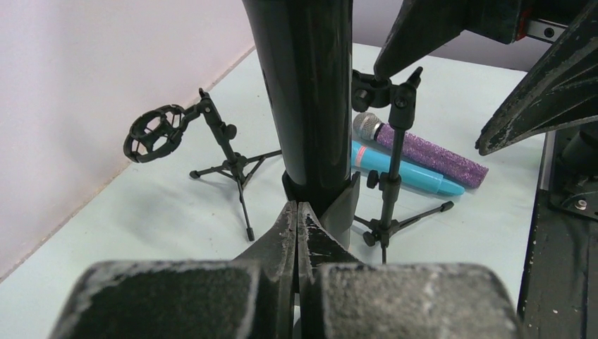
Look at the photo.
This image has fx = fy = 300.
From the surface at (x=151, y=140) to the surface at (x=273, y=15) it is 36.9 centimeters.
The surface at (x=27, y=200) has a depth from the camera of 51.4 centimeters.
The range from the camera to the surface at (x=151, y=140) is 41.0 centimeters.
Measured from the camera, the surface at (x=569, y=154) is 46.7 centimeters away.
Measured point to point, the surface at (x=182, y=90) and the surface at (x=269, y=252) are 72.7 centimeters apart.
